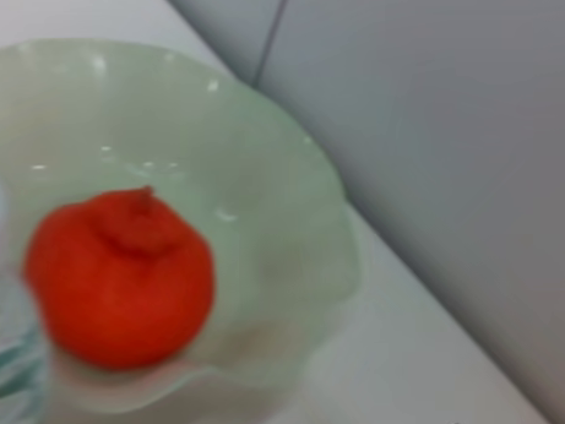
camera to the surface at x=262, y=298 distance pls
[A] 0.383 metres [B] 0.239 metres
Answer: [A]
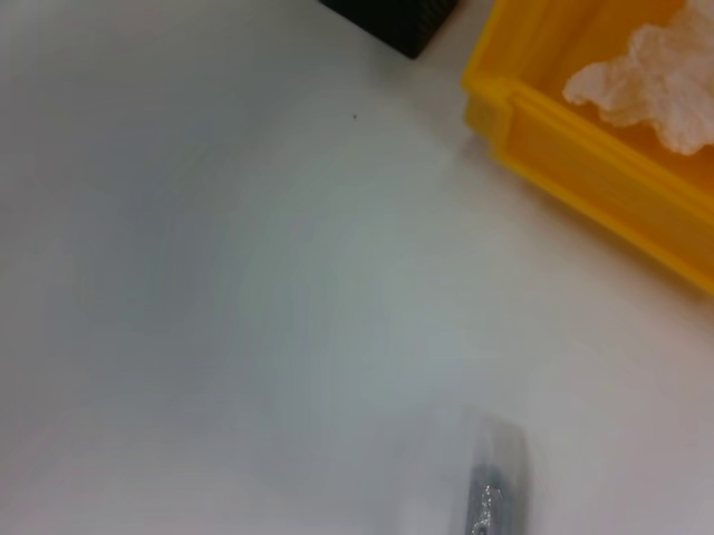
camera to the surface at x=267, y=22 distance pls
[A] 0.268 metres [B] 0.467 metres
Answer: [A]
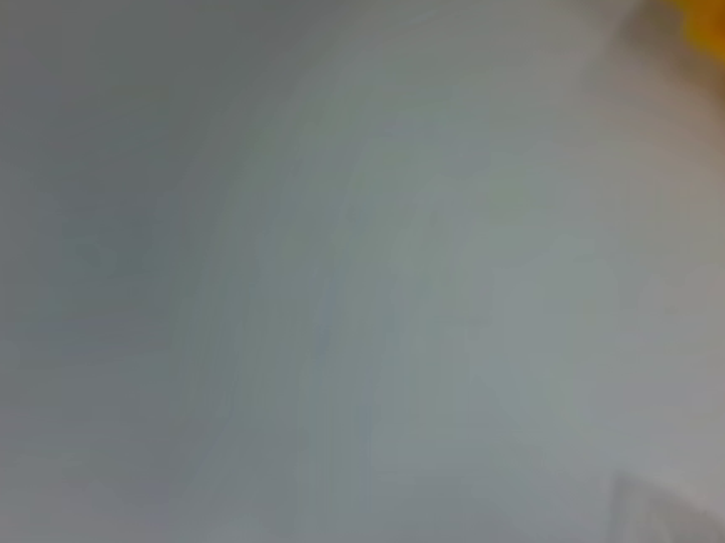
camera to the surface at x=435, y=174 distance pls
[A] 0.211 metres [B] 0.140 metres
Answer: [A]
